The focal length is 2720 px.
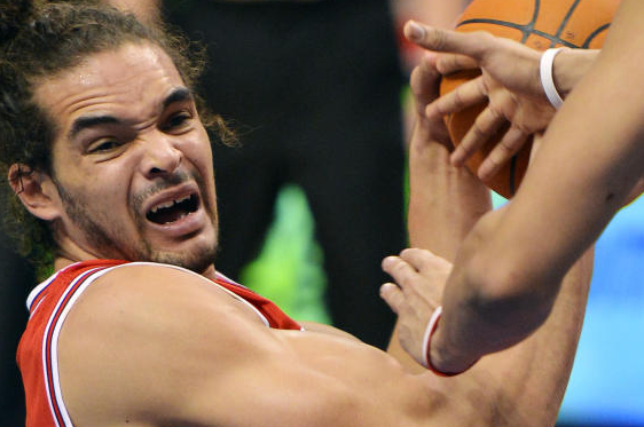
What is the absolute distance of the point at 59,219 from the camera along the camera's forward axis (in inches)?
196

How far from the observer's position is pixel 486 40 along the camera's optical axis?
160 inches

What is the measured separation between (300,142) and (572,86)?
3.27 meters

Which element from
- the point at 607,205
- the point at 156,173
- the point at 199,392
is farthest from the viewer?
the point at 156,173

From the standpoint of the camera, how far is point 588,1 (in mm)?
4499

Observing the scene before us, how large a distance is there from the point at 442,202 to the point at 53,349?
3.40 ft

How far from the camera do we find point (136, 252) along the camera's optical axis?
4891 mm

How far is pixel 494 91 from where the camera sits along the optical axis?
14.0ft

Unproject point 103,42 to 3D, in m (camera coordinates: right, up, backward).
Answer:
(-0.39, 0.31, -4.93)

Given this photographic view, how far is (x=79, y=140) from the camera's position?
191 inches

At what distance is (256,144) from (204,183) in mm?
2095

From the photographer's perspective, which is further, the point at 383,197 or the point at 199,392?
the point at 383,197

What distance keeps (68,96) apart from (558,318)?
100 cm

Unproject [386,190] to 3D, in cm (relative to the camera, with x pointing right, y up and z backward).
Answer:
(17, 6, -715)

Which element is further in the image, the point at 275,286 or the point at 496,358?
the point at 275,286

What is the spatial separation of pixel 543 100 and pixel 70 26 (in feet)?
3.81

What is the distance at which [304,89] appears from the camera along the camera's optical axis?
7114mm

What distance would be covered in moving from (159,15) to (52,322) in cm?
235

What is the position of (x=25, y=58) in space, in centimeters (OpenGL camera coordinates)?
(-53, 28, -487)

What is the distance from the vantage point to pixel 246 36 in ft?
23.5

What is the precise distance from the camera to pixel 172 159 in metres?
4.87

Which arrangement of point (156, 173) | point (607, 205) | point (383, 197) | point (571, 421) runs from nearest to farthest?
point (607, 205), point (156, 173), point (383, 197), point (571, 421)
